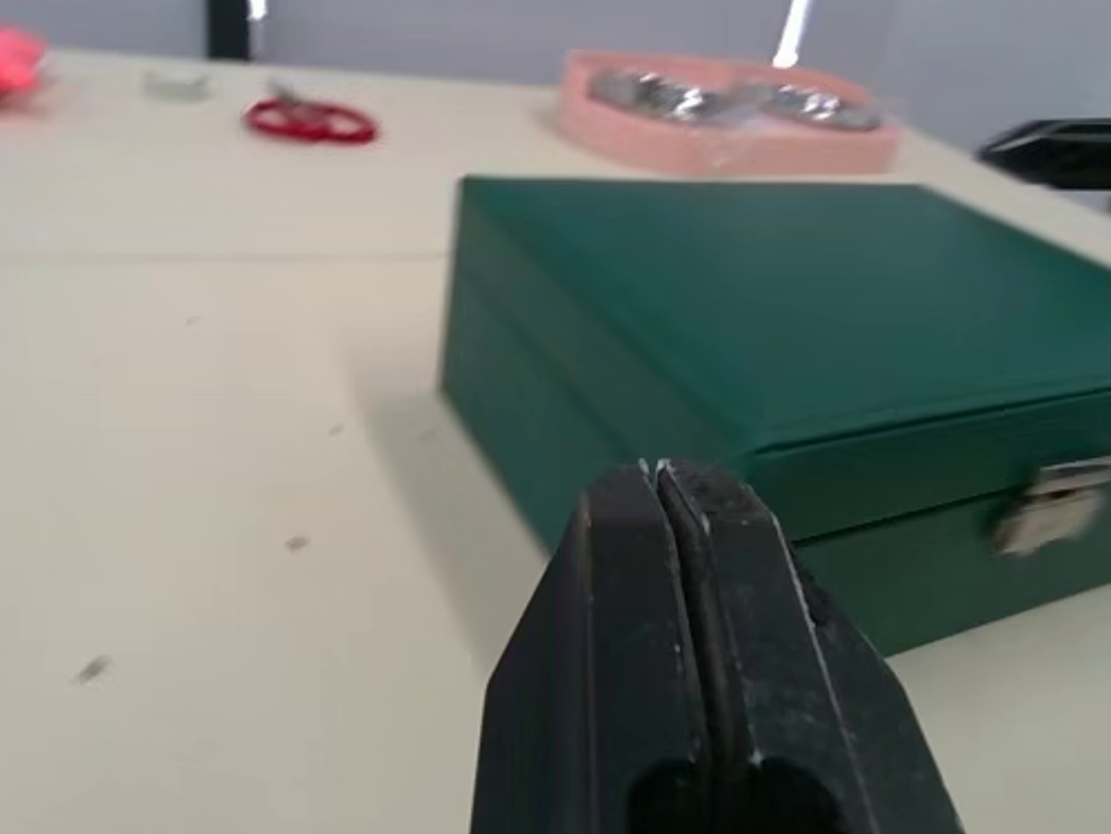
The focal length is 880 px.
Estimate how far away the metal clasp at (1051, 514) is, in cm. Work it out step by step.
Real span ≈ 3.3 cm
Edge pixels: (1020, 554), (1096, 458)
Span in pixels = √((1096 − 1020)² + (554 − 458)²) = 122 px
Distance from the camera = focal length × real span / span in pixels = 880 × 3.3 / 122 = 23.8 cm
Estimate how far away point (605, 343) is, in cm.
22.1
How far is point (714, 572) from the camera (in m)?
0.070
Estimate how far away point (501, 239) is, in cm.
27.3
